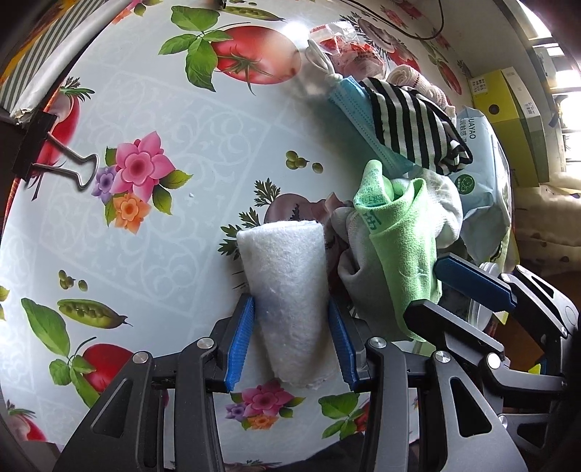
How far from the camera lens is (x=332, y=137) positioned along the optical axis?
141 mm

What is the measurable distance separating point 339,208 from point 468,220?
13.8 cm

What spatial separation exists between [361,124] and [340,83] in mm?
33

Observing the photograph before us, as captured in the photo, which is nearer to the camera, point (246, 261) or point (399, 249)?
point (399, 249)

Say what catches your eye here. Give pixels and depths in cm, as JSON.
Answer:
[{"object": "whitish sock", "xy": [446, 206], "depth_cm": 13.2}, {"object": "blue face mask", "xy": [354, 98], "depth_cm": 12.1}, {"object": "bench", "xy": [153, 232], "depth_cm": 10.6}]

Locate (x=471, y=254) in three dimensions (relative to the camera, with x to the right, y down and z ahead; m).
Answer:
(0.193, 0.011, 0.178)

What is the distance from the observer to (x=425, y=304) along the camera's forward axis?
82 millimetres

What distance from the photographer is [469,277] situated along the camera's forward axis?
0.10 meters

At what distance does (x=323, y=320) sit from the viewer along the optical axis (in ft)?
0.38

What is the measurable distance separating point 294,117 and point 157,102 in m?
0.09

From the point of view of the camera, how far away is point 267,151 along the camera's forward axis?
0.13 meters

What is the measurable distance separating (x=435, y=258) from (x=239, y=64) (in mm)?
177

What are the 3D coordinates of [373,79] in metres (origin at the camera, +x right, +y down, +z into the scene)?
(0.059, -0.115, 0.116)

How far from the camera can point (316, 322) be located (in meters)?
0.11

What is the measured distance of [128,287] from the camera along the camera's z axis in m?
0.10

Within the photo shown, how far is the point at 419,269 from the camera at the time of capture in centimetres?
9.2

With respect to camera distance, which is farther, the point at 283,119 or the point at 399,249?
the point at 283,119

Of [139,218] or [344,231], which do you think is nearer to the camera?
[139,218]
